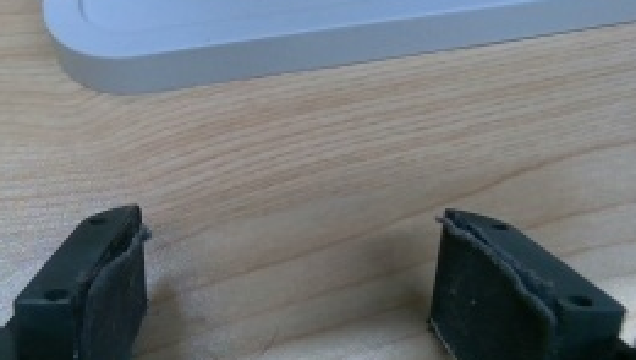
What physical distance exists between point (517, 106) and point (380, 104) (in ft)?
0.116

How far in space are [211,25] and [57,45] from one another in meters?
0.039

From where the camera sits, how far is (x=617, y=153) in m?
0.141

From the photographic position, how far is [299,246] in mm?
115

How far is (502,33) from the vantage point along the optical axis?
157 mm

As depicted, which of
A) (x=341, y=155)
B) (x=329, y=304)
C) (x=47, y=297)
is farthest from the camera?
(x=341, y=155)

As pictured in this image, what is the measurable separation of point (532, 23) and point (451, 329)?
0.098 meters

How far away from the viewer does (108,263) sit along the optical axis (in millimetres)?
75

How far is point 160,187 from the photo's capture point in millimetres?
119

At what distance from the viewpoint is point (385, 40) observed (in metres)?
0.146

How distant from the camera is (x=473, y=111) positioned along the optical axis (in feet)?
0.470

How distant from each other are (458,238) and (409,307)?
0.092 ft

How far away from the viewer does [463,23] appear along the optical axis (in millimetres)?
150

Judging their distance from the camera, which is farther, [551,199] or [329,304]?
[551,199]

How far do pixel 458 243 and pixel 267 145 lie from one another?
0.186ft

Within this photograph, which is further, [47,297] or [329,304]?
[329,304]

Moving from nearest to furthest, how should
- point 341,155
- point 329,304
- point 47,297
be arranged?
point 47,297 → point 329,304 → point 341,155

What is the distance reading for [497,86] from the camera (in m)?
0.149

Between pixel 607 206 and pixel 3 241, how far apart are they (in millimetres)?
136

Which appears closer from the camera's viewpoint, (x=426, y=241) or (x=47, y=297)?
(x=47, y=297)

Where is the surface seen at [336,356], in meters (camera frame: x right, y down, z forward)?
(0.003, 0.034, 0.103)

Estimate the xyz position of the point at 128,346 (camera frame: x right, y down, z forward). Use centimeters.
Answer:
(-3.1, 2.8, 8.3)

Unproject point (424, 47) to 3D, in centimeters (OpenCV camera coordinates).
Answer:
(2.8, -3.5, 15.2)
